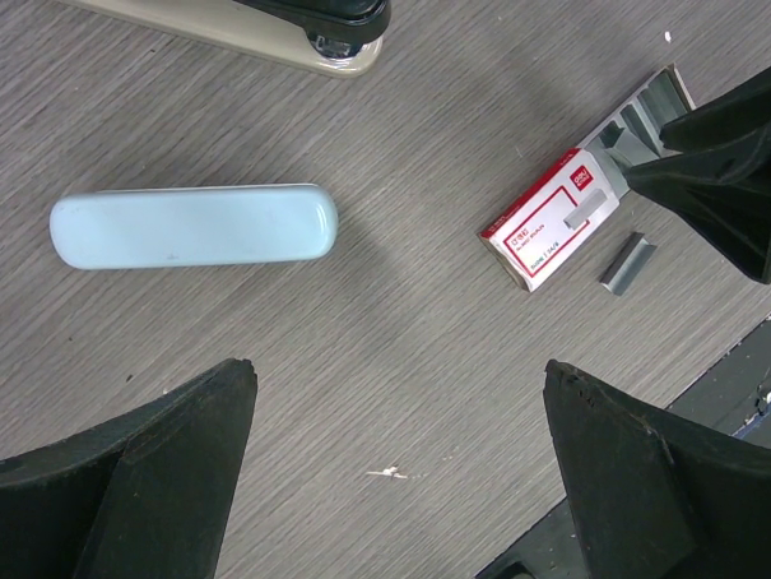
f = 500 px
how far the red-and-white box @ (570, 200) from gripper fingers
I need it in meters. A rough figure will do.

approx. 0.16 metres

